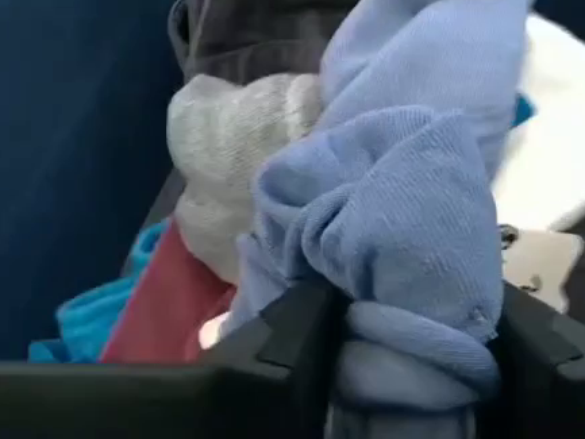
The end effector reaches the light blue garment at pixel 399,245 with its fingertips after moving 0cm left, 3cm up and 3cm back.
